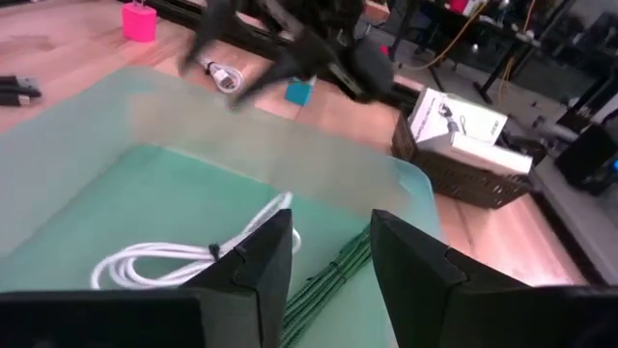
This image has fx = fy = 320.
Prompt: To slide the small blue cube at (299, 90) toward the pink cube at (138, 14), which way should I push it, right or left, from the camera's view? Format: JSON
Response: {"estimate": "left"}

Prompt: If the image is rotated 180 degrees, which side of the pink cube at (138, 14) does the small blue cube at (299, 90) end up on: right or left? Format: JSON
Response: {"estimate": "left"}

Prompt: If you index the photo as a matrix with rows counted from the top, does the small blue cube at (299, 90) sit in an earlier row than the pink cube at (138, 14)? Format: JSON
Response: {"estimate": "no"}

